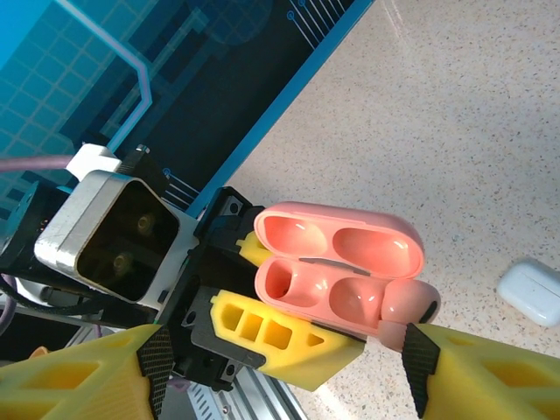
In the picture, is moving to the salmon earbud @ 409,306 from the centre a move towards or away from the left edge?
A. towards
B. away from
B. away from
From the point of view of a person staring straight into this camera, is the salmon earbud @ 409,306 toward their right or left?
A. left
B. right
A. left
